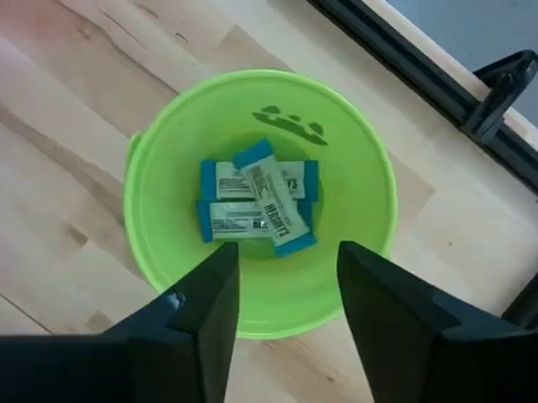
Tell me how far the end effector's fingertips are from the green cup. The green cup is 15.3 cm away.
